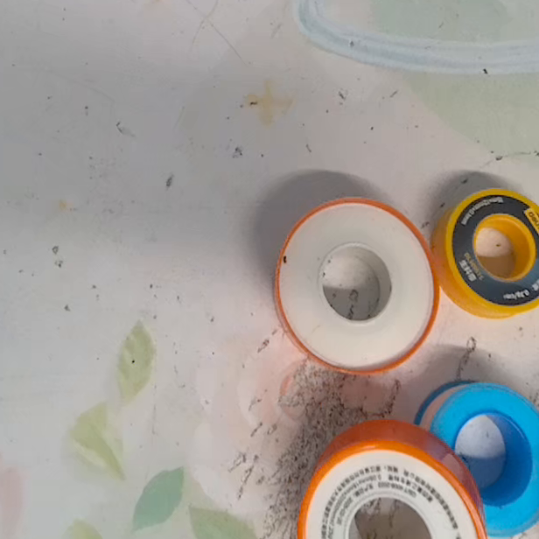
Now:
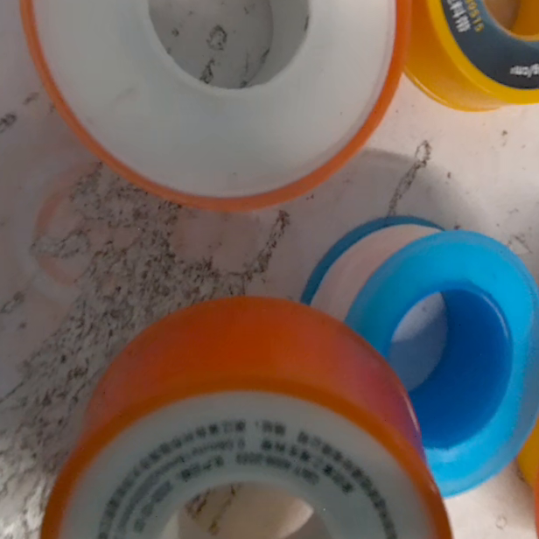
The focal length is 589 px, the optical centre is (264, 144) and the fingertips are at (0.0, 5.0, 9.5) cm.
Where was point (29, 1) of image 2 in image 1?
[277, 293]
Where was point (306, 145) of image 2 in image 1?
[398, 343]
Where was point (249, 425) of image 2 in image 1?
[382, 468]
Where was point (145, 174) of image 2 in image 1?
[327, 361]
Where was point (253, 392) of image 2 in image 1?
[380, 451]
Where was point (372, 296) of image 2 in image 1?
[442, 417]
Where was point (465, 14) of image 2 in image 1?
[472, 272]
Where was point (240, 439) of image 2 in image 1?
[378, 475]
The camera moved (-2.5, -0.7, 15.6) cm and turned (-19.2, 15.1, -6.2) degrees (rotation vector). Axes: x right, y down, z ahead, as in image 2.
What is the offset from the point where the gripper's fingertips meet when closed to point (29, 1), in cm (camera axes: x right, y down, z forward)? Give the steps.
Same point in image 1: (277, 293)
Lens distortion: small
With the camera's turn undone = (277, 293) rotated by (19.2, -15.1, 6.2) degrees = (114, 85)
Parallax in x = 114 - 29 = 85 px
Pixels from centre = 114 - 264 = -150 px
Depth = (focal length · move right - pixels from centre · move ahead) / parallax = (589 · (-2.5) - (-150) · 15.6) / 85 = (-1472.5 - (-2340)) / 85 = 867.5 / 85 = 10.2 cm
Right of the camera ≈ -4.1 cm
Down from the camera ≈ -2.3 cm
From the fingertips = (right, down, depth) - fingertips = (-4.1, -2.3, 10.2) - (0.0, 5.0, 9.5) = (-4.1, -7.3, 0.7) cm
Would closing now pinch that exact spot? no
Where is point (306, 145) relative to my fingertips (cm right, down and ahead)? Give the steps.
Same point in image 1: (398, 343)
Lens distortion: small
With the camera's turn undone = (398, 343) rotated by (19.2, -15.1, 6.2) degrees = (226, 140)
Parallax in x = 226 - 306 = -80 px
Pixels from centre = 226 - 264 = -38 px
Depth = (focal length · move right - pixels from centre · move ahead) / parallax = (589 · (-2.5) - (-38) · 15.6) / (-80) = (-1472.5 - (-592.8)) / (-80) = -879.7 / (-80) = 11.0 cm
Right of the camera = (x - centre x) · depth / focal length = (306 - 264) · 11.0 / 589 = 0.8 cm
Down from the camera = (y - centre y) · depth / focal length = (145 - 144) · 11.0 / 589 = 0.0 cm
From the fingertips = (right, down, depth) - fingertips = (0.8, 0.0, 11.0) - (0.0, 5.0, 9.5) = (0.8, -5.0, 1.5) cm
Would closing now pinch that exact spot? no
